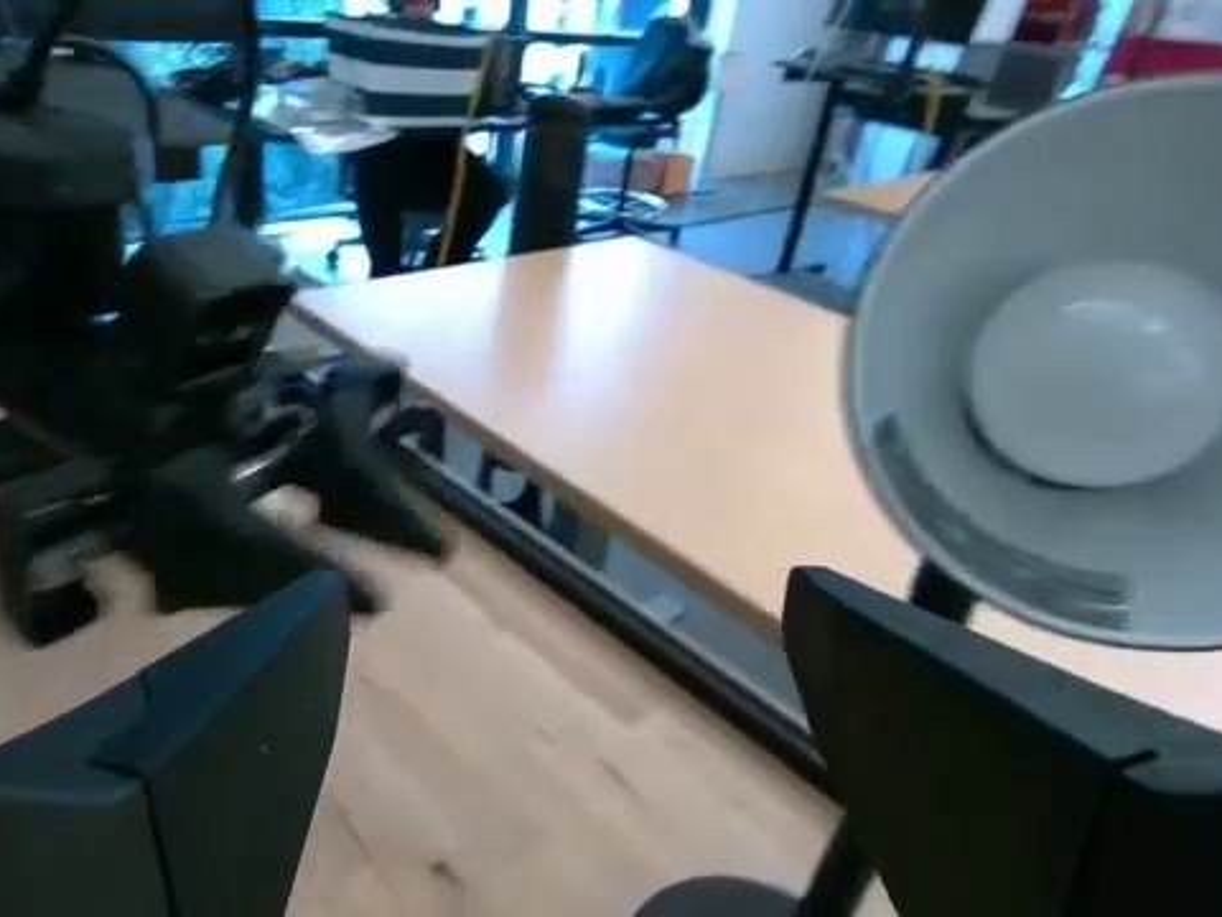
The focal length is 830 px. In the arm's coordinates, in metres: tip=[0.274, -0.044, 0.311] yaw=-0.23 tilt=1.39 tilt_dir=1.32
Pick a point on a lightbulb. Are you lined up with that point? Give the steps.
Lightbulb: pixel (1106, 383)
Spot straight below the gripper: below the image
Error right in the image ~ 0.137 m
Error up in the image ~ 0.094 m
Image right, in the arm's axes = (cos(yaw), sin(yaw)) = (cos(-0.23), sin(-0.23)) = (0.974, -0.228)
Image up, in the arm's axes = (-sin(yaw), cos(yaw)) = (0.228, 0.974)
Move = error right * image right + error up * image up = 0.137 * (0.974, -0.228) + 0.094 * (0.228, 0.974) = (0.155, 0.060) m
Goal = tip + move = (0.274, -0.044) + (0.155, 0.060) = (0.429, 0.016) m
Distance to move = sqrt(0.155**2 + 0.060**2) = 0.166 m
Lined up (within 0.02 m)? 0.166 >= 0.02, so no
